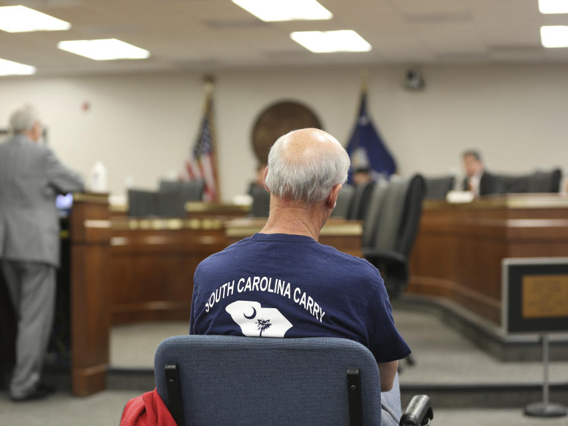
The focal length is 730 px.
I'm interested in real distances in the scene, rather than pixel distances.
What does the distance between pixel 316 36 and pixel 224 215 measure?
327 centimetres

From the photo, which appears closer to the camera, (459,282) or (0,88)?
(459,282)

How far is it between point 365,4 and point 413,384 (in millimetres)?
4517

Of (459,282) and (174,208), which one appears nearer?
(459,282)

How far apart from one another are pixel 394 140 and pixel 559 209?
662cm

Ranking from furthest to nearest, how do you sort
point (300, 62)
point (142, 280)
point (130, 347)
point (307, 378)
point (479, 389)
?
point (300, 62)
point (142, 280)
point (130, 347)
point (479, 389)
point (307, 378)

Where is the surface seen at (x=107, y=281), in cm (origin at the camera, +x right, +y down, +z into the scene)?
(-105, 41, 433)

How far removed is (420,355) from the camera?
4694mm

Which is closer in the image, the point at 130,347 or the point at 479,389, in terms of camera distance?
the point at 479,389

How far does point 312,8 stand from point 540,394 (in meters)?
4.79

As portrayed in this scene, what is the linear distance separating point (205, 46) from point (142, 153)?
277 centimetres

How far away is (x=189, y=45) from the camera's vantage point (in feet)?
31.0

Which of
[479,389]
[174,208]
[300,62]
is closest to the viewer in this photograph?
[479,389]

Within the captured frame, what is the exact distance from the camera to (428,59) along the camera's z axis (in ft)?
34.6

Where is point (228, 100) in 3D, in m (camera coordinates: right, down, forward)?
(-0.87, -1.79, 11.52)

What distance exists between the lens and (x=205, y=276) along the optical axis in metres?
1.54

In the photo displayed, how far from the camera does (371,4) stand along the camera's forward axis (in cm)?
730

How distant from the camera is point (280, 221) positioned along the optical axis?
161 cm

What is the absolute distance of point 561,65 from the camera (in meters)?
10.7

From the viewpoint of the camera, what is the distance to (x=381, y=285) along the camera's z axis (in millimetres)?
1486

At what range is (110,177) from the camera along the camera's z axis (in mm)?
11744

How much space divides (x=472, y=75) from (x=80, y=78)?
20.4ft

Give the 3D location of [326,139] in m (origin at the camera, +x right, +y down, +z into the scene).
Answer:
(0.09, -0.16, 1.60)
